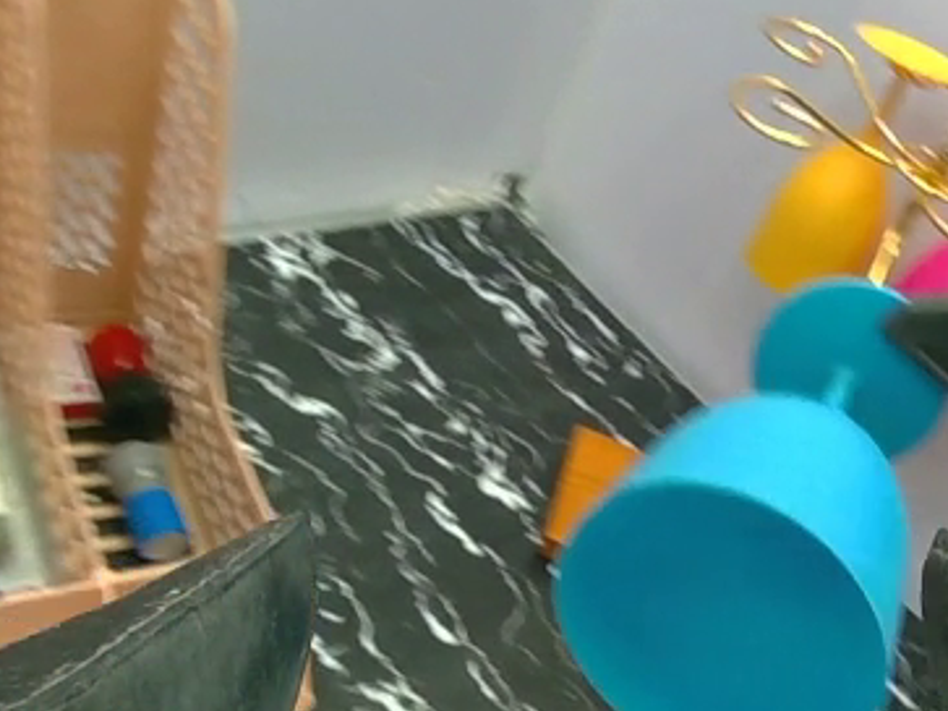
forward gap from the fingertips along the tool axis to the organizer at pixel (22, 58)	327 mm
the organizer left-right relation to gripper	Left
